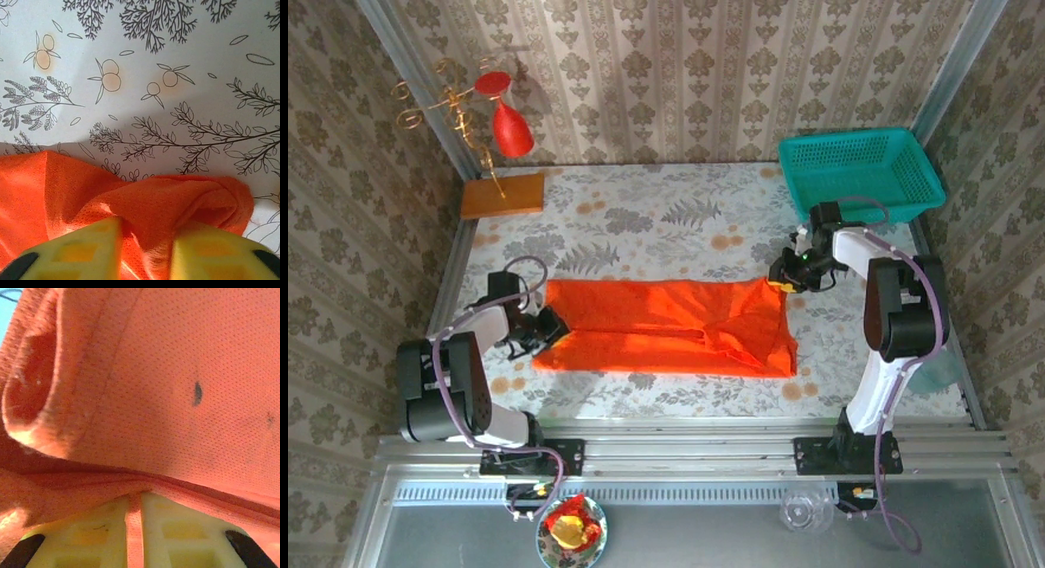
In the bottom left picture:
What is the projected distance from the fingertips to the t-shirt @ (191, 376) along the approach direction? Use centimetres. 0.8 centimetres
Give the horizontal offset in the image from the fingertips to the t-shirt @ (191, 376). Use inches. 0.7 inches to the right
